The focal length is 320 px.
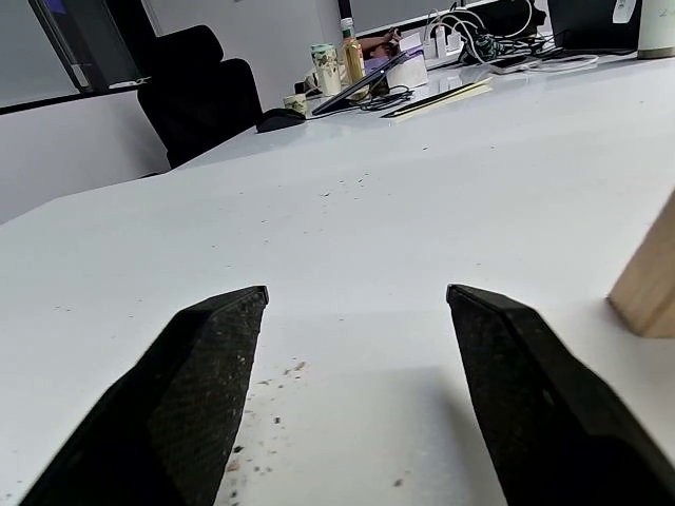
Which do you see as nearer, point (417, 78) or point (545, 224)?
point (545, 224)

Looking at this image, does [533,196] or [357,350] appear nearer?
[357,350]

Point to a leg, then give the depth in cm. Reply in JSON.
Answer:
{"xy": [650, 285], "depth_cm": 10.3}

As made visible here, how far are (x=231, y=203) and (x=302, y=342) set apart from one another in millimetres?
226

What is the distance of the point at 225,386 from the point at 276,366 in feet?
0.16

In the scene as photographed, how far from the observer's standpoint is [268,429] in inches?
3.98

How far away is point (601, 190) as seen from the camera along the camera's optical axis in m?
0.18

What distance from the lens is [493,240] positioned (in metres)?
0.16

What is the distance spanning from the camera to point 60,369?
5.81 inches

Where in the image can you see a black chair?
(200, 89)

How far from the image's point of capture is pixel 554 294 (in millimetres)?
123

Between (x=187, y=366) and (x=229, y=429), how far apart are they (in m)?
0.03

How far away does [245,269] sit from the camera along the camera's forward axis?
0.637 feet

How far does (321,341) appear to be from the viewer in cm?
12.8

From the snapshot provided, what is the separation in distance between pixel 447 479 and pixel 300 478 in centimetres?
3.9

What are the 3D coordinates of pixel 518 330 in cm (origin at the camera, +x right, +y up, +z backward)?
(3.4, -1.1, -6.4)

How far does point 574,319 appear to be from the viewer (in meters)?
0.11

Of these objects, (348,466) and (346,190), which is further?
(346,190)

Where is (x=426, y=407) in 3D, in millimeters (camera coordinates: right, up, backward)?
(24, -41, -97)
